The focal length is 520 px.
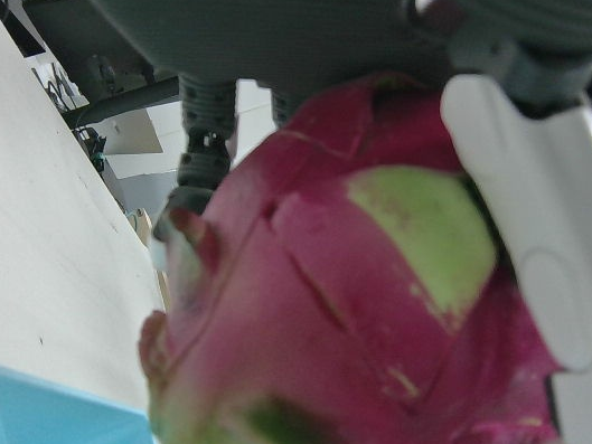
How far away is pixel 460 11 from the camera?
0.246 ft

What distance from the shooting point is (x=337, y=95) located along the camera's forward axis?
0.093m

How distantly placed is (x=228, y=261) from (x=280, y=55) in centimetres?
3.9

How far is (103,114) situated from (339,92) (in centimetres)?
114.6

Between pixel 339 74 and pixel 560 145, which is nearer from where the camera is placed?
pixel 560 145

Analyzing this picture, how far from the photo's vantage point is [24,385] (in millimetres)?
217

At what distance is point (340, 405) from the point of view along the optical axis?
83 millimetres

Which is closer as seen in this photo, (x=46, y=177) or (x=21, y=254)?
(x=21, y=254)

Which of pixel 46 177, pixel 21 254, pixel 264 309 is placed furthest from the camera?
pixel 46 177

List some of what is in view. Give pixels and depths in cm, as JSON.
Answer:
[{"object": "fruit", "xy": [363, 326], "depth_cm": 8.1}]

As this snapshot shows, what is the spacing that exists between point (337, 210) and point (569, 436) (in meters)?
0.046

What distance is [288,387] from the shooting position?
8.5cm

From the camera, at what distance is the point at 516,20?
0.065 meters

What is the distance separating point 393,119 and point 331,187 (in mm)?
17

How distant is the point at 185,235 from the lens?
98 millimetres

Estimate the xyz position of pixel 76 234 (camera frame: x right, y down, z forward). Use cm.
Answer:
(-34.4, 1.9, 81.2)

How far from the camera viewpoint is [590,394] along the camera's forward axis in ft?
0.220

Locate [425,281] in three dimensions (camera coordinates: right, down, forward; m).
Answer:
(0.020, 0.009, 0.079)
